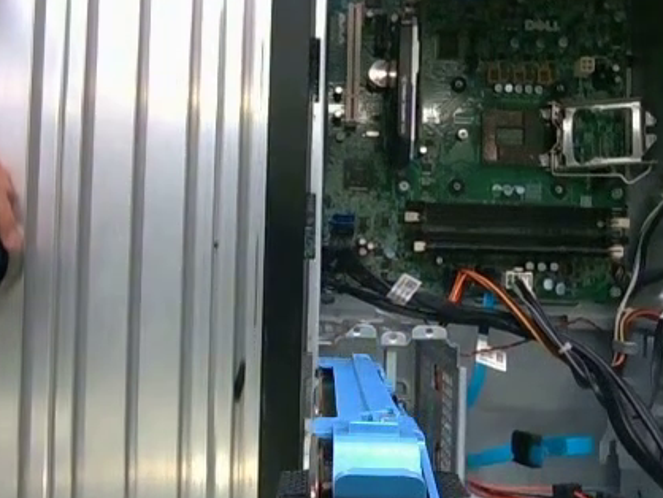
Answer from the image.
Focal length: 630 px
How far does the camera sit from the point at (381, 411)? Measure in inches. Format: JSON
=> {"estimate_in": 5.8}
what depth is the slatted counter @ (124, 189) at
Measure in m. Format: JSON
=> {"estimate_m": 0.473}
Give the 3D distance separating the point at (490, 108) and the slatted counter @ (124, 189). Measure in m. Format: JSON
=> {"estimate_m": 0.277}
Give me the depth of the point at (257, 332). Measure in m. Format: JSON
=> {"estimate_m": 0.470}
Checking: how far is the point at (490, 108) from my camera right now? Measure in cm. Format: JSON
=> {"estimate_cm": 45.8}
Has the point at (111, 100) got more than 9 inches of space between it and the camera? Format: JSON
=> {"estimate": true}
